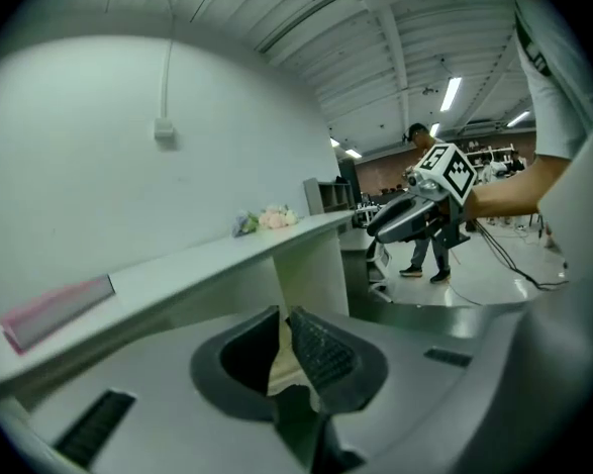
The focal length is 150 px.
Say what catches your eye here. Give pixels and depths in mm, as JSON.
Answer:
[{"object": "stool", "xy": [280, 365], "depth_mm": 335}]

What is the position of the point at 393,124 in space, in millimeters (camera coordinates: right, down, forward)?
(2609, -2950, 3102)

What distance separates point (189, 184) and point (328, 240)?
643 millimetres

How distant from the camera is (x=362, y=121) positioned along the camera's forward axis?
2962 mm

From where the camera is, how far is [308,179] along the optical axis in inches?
47.30

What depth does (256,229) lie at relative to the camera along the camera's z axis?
23.23 inches

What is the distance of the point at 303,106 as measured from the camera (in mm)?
1374

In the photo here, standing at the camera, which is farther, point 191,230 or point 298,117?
point 298,117

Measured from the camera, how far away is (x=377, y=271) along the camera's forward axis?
119.0 cm

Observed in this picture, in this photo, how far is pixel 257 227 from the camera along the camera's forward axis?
591mm

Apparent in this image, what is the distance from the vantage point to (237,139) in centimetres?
77.0

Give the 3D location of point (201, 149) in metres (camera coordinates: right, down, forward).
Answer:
(-0.466, -0.434, 0.608)

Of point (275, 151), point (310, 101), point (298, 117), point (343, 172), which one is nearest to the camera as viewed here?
point (275, 151)

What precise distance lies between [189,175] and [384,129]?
491.4 cm

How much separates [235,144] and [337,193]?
3.742 ft

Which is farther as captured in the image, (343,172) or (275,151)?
(343,172)

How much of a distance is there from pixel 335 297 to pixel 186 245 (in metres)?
0.653

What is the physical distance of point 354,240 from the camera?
1335 millimetres
